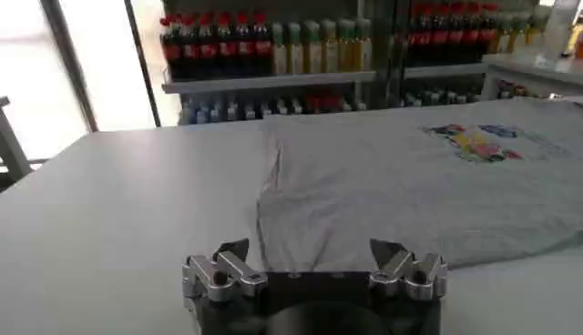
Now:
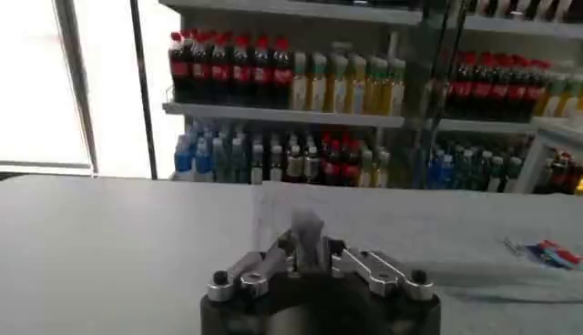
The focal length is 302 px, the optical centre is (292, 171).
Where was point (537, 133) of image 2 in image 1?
[489, 69]
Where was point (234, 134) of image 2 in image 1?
[228, 105]
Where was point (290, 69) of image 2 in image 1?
[269, 39]
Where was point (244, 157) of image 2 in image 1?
hidden
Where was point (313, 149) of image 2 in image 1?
[299, 109]
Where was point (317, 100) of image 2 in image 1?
[296, 65]
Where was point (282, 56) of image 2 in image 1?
[261, 29]
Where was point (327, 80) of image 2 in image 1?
[303, 45]
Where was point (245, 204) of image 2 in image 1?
[249, 129]
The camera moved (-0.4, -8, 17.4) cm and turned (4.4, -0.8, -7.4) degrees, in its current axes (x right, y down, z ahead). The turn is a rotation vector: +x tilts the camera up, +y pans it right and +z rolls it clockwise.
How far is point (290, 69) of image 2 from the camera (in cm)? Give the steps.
Match in image 1: (269, 39)
Lens distortion: small
Corrected for the turn = (269, 39) rotated by (-4.4, 0.8, 7.4) degrees = (289, 64)
Disparity in y = 64 - 69 = -5 px, too small to triangulate
Depth: about 106.8 cm
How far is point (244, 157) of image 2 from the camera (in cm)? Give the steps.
Match in image 1: hidden, so can't triangulate
Depth: about 117.3 cm
